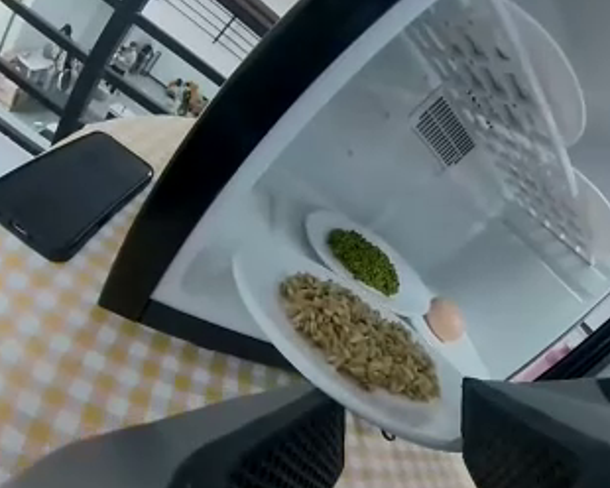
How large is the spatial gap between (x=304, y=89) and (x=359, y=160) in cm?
24.5

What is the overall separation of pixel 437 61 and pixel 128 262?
0.28 meters

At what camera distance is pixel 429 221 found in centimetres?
39.1

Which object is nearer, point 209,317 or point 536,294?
point 209,317

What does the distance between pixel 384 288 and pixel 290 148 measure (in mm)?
172

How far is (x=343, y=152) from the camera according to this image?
321 mm

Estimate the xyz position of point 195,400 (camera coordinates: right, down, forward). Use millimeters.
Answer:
(-73, 97, 182)

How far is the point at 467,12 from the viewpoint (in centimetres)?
12.6

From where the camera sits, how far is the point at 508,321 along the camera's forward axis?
1.038 feet

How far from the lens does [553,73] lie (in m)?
0.11

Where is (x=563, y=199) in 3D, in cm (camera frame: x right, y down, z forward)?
(23.4, -4.1, 20.3)

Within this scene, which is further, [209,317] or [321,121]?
[321,121]

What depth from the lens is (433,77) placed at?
27.0cm

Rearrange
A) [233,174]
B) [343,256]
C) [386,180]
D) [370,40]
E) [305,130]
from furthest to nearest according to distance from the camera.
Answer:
1. [386,180]
2. [305,130]
3. [343,256]
4. [233,174]
5. [370,40]

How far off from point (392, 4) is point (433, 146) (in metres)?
0.28

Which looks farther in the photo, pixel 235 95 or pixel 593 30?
pixel 593 30

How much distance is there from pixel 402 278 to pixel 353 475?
0.638 feet

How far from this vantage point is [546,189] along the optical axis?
8.98 inches

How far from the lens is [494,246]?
0.38 meters

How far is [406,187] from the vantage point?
35.7 centimetres

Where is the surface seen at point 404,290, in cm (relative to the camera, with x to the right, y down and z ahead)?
(9.9, 4.8, 28.8)

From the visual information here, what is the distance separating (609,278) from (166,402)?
1.433ft

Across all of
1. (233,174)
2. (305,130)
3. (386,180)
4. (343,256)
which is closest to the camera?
(233,174)
